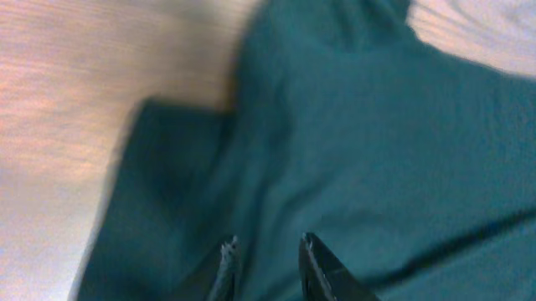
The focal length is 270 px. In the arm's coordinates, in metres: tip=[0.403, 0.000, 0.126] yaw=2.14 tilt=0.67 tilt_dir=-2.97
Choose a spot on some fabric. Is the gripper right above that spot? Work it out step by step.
Fabric: at (369, 151)
Going straight down, the gripper lands at: (218, 215)
Error right in the picture ≈ 0.148 m
Error up in the picture ≈ 0.061 m
Picture right, in the arm's axes = (cos(yaw), sin(yaw)) = (cos(2.14), sin(2.14)) = (-0.539, 0.842)
Picture up, in the arm's axes = (-sin(yaw), cos(yaw)) = (-0.842, -0.539)
Move = error right × picture right + error up × picture up = 0.148 × (-0.539, 0.842) + 0.061 × (-0.842, -0.539) = (-0.131, 0.092) m
Target = tip + move = (0.403, 0.000) + (-0.131, 0.092) = (0.272, 0.092) m
Length of the move = √((-0.131)² + 0.092²) = 0.160 m
Lined up (within 0.02 m)? 0.160 ≥ 0.02, so no
